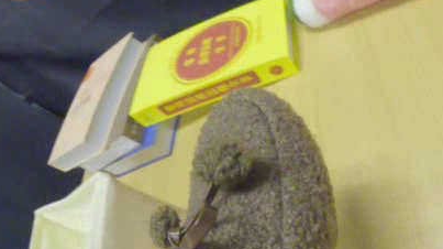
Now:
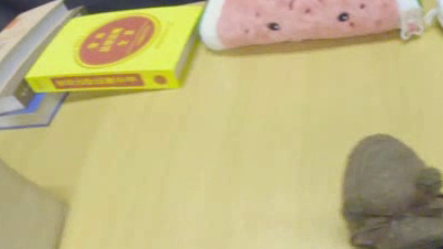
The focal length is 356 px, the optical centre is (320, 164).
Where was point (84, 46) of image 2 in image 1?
[179, 66]
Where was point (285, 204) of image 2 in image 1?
out of view
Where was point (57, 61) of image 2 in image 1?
[157, 88]
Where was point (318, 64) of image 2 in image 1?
[429, 10]
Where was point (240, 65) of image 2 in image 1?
[349, 33]
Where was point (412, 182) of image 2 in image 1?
out of view
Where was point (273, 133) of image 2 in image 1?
[425, 82]
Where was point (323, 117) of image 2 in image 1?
out of view
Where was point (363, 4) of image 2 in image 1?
out of view
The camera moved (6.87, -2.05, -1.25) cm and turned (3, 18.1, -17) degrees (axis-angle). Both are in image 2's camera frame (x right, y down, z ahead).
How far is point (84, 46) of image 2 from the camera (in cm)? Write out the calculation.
In image 1: (179, 66)
Lens distortion: too large to triangulate
Depth ≈ 44.6 cm
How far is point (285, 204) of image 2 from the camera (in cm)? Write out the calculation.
In image 1: out of view, so can't triangulate
Depth ≈ 33.5 cm
